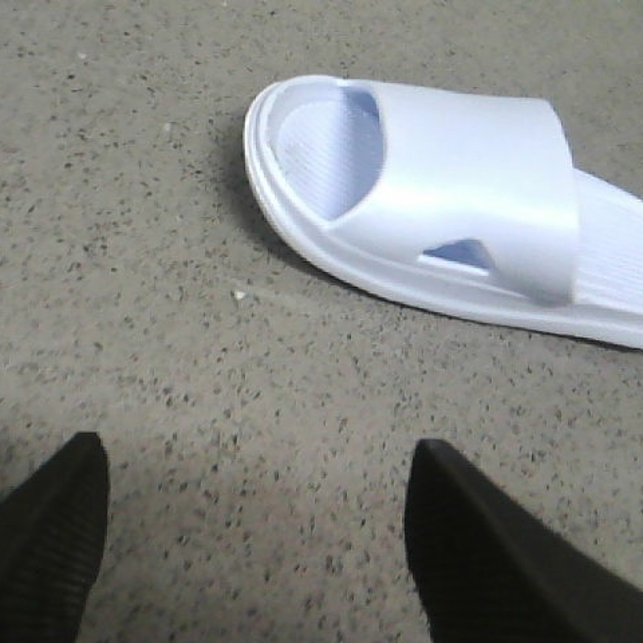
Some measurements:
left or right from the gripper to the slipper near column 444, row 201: right
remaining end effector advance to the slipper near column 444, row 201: 14 cm
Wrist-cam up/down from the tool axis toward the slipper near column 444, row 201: up
